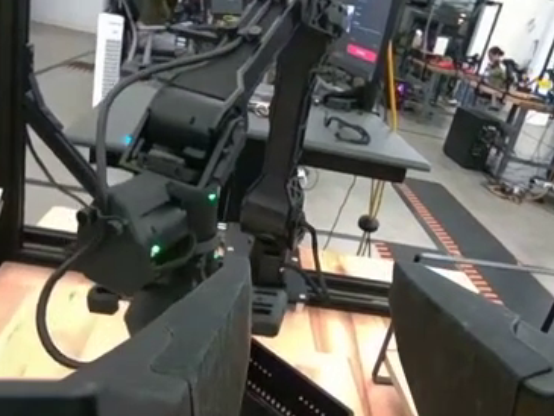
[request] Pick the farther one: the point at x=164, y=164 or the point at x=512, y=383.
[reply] The point at x=164, y=164
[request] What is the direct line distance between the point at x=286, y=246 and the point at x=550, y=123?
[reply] 427.7cm
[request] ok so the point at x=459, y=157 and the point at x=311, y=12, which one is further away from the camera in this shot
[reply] The point at x=459, y=157
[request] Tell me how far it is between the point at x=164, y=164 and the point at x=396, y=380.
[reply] 40.3cm
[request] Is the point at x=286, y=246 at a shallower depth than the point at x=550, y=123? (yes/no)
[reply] Yes
